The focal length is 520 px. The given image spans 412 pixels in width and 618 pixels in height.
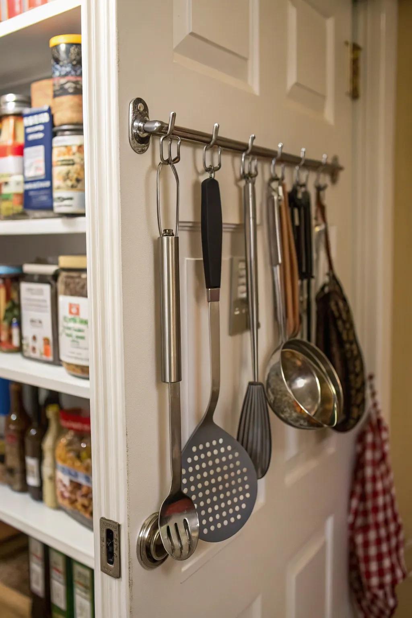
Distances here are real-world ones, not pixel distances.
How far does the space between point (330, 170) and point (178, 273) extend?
2.00 ft

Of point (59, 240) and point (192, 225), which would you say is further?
point (59, 240)

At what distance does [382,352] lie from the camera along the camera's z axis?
51.8 inches

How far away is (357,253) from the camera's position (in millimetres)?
1306

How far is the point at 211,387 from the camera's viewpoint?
771mm

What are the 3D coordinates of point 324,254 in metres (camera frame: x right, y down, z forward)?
(0.26, -0.12, 1.16)

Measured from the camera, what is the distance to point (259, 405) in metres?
0.85

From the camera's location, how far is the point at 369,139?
125 cm

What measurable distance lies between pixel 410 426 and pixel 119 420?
99 centimetres

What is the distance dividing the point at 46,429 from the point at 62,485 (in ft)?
0.48

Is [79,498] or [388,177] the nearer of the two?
[79,498]

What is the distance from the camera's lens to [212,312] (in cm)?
75

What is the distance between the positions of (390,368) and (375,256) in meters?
0.31

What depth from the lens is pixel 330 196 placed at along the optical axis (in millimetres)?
1161

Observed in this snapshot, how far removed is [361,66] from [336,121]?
0.21 meters

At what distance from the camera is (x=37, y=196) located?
859mm

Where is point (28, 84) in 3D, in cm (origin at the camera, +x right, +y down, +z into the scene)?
(-37, -46, 108)

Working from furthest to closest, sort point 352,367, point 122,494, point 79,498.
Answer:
point 352,367, point 79,498, point 122,494

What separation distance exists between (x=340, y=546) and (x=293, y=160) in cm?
93

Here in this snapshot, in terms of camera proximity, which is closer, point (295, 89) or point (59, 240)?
point (295, 89)

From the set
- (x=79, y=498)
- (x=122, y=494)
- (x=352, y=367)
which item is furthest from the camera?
(x=352, y=367)

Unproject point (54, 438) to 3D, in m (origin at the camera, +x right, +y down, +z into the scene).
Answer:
(-0.29, 0.25, 0.99)

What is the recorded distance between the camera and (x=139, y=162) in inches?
26.4
